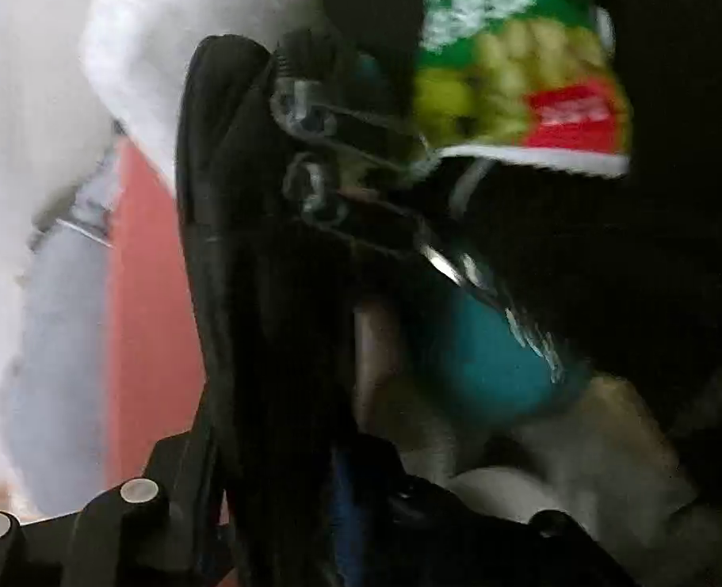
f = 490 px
The distance between the camera and the surface at <178, 548> comes out to 66 mm.
The camera sees the surface at <19, 187> at a depth of 1032 mm.
The image puts the surface at <34, 5> at a depth of 565 mm.
The camera sees the surface at <320, 491> at a depth of 96 mm.
Between the surface at <456, 556> and the surface at <55, 165>, the one closer to the camera is the surface at <456, 556>.
Measured from the camera, the surface at <69, 417> is 455 mm away.
